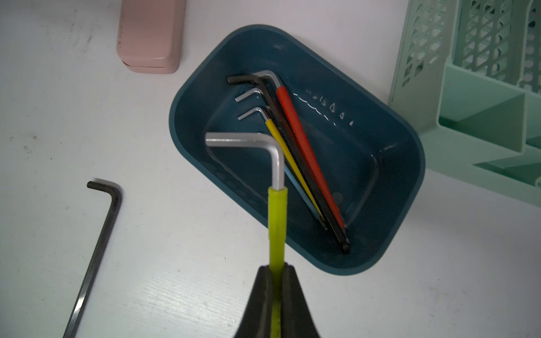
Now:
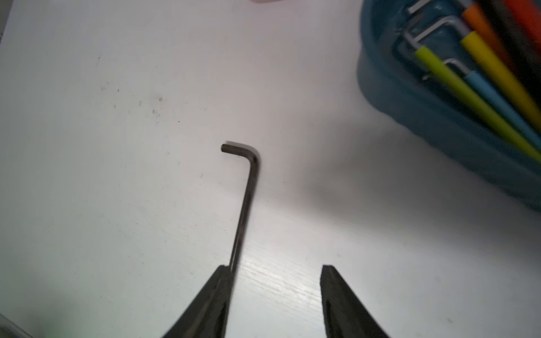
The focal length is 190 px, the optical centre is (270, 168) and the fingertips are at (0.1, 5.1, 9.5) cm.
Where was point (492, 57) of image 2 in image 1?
[277, 136]
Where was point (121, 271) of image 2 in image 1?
out of view
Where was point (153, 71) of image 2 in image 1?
[31, 112]
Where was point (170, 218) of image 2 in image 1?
[27, 248]
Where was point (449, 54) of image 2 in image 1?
[259, 129]
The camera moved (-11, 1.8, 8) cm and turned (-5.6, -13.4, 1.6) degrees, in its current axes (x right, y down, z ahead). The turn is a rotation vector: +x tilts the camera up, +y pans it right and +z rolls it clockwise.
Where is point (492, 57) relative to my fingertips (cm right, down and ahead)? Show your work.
Same point in image 1: (277, 136)
Lens distortion: small
With the camera's turn undone = (277, 136) rotated by (5.6, 13.4, -1.6) degrees = (322, 114)
Shift in x = 322 - 492 = -170 px
Pixels from centre = 322 - 270 = 52 px
Depth = (focal length · move right - pixels from centre · move ahead) / shift = (190 · (-11) - 52 · 8) / (-170) = (-2090 - 416) / (-170) = -2506 / (-170) = 14.7 cm
Right of the camera ≈ 17.2 cm
Down from the camera ≈ -8.0 cm
Offset = (right, down, depth) - fingertips = (17.2, -8.0, 14.7) - (0.1, 5.1, 9.5) = (17.1, -13.1, 5.2) cm
Would the fingertips close on that exact spot? no
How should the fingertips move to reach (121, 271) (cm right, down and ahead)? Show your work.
Same point in image 1: out of view, so can't triangulate
Depth ≈ 20.8 cm
Right of the camera ≈ -16.4 cm
Down from the camera ≈ 10.6 cm
Offset = (right, down, depth) - fingertips = (-16.4, 10.6, 20.8) - (0.1, 5.1, 9.5) = (-16.5, 5.5, 11.3) cm
Would the fingertips close on that exact spot? no
